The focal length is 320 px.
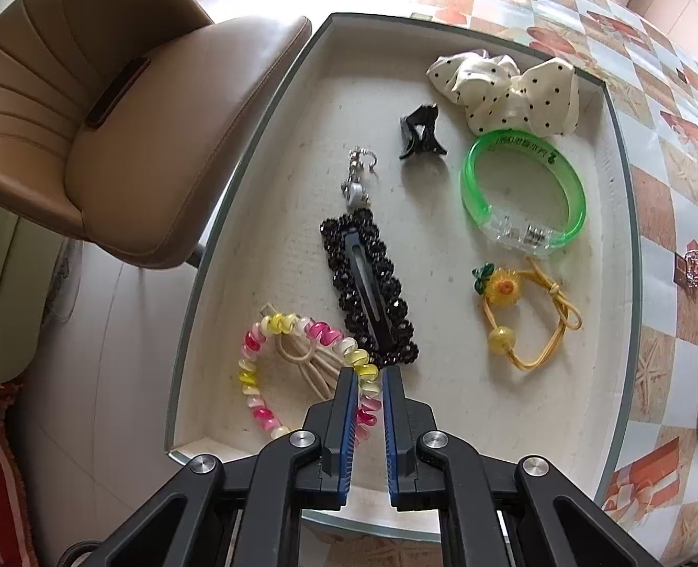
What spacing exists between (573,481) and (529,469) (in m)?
0.118

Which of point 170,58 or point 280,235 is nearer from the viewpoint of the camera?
point 280,235

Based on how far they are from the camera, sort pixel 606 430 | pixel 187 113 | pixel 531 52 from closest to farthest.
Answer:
pixel 606 430 < pixel 531 52 < pixel 187 113

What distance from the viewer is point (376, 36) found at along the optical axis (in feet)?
0.600

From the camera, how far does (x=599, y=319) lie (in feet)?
0.468

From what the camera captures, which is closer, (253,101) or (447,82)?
(447,82)

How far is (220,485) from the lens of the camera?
63 millimetres

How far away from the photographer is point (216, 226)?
14.0 centimetres

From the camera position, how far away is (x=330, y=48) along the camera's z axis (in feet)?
0.620

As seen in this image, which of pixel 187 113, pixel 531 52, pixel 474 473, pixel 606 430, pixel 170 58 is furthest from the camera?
pixel 170 58

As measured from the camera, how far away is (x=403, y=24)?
0.556 feet

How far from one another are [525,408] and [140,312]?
961mm

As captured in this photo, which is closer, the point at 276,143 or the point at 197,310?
the point at 197,310

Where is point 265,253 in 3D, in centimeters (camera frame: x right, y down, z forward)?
(-4.5, -1.6, 16.8)

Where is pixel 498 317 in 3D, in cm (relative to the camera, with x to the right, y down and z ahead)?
(7.4, 1.6, 14.8)

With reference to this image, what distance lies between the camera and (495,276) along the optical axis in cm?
14.4

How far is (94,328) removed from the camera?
0.806 metres

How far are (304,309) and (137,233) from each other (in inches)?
12.02

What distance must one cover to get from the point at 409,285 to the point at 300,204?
0.241ft

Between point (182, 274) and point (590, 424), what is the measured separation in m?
0.903

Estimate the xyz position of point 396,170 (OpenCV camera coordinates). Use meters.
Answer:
(0.026, -0.063, 0.170)

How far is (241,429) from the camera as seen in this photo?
150 millimetres

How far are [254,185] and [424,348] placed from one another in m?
0.119
